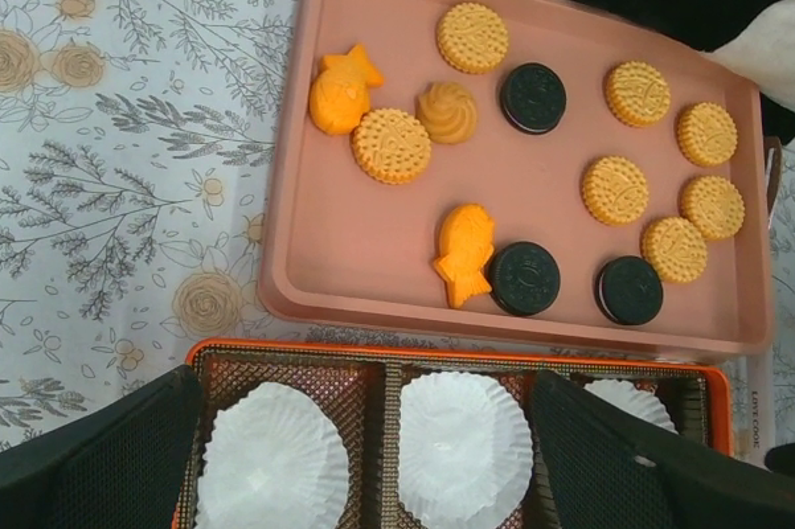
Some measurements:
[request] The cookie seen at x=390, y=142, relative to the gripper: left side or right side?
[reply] Right.
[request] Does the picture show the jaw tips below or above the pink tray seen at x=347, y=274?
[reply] Below.
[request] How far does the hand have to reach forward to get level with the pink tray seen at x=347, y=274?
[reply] 151 mm.
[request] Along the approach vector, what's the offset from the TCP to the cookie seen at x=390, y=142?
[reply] 215 mm.
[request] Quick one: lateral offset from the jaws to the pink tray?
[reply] 15 mm to the left.
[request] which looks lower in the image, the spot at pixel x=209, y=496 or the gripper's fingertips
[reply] The spot at pixel x=209, y=496.
